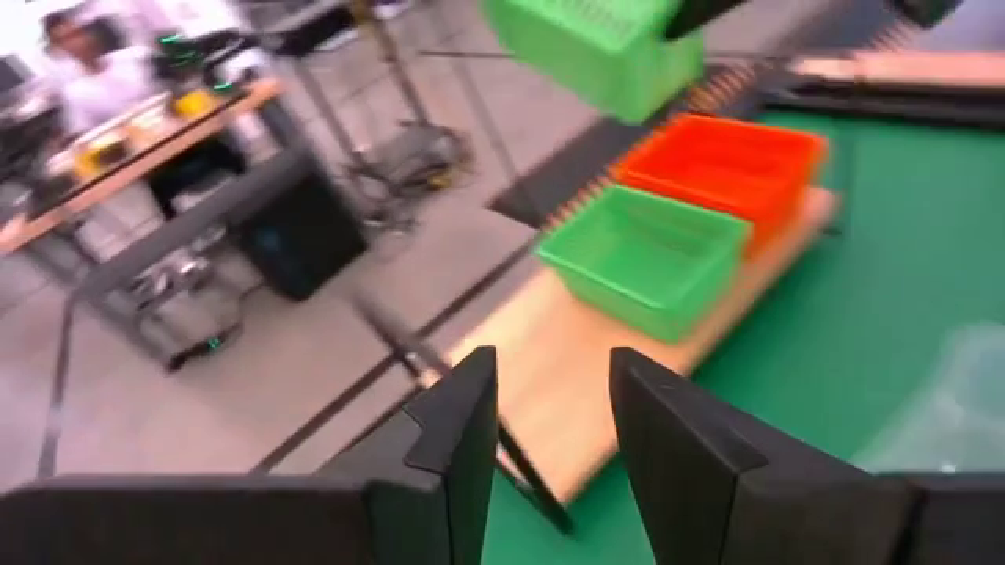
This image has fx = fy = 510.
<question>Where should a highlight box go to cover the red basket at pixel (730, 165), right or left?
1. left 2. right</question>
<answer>2</answer>
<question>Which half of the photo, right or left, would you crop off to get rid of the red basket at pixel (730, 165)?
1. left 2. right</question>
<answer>2</answer>
